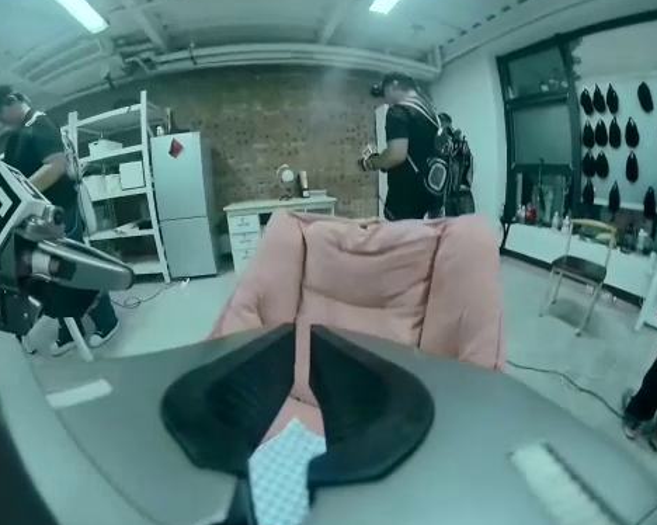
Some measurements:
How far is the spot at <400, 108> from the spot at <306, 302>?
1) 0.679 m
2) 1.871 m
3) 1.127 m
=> 3
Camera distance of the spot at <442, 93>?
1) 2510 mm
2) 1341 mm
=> 1
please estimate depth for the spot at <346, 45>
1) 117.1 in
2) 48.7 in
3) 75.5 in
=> 3
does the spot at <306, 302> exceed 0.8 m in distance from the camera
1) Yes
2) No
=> 2
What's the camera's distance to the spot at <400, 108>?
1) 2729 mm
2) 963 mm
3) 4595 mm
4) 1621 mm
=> 2
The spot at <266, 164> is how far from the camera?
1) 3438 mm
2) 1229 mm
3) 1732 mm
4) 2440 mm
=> 4
